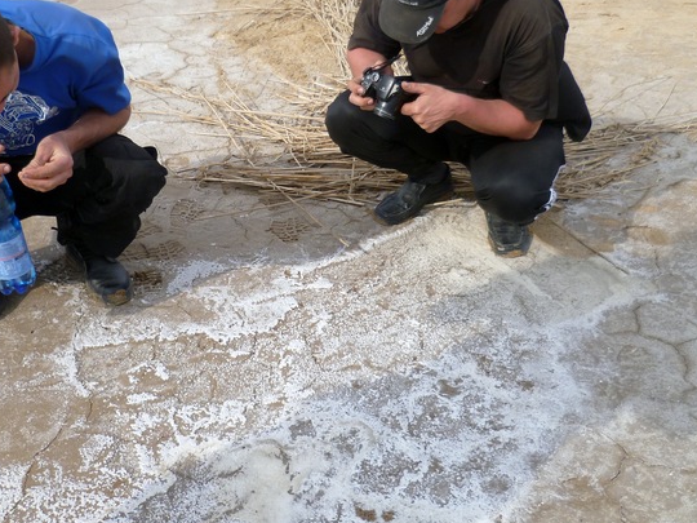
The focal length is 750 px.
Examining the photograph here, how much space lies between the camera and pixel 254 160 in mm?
3443

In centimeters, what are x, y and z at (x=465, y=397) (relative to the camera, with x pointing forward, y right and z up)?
(235, 35, -41)

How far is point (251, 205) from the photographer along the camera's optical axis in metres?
3.18

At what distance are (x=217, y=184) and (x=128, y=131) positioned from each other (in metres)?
0.66

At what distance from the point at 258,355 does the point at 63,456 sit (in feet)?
2.21

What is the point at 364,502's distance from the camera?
80.9 inches

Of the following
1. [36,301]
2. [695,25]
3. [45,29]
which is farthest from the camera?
[695,25]

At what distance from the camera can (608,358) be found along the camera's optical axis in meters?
2.49

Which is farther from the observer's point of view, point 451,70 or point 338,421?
point 451,70

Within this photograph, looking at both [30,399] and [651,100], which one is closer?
[30,399]

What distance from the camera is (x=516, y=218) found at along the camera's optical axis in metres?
2.77

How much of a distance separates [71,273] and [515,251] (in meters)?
1.68

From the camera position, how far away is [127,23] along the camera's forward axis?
4576mm

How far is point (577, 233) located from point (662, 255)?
1.00 ft

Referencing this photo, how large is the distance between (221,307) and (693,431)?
4.92 feet

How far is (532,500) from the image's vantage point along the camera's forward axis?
2.08 metres

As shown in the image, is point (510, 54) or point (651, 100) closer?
point (510, 54)

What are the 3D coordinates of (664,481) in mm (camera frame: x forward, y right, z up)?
(2134, 833, -579)

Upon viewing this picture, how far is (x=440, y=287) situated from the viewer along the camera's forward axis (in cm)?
277

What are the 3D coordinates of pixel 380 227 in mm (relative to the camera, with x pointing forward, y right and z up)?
(3077, 125, 140)

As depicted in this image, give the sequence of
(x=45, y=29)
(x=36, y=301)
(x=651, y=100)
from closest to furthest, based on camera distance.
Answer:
1. (x=45, y=29)
2. (x=36, y=301)
3. (x=651, y=100)

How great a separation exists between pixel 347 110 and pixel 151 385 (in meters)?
1.28

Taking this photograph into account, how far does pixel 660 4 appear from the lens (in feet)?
15.9
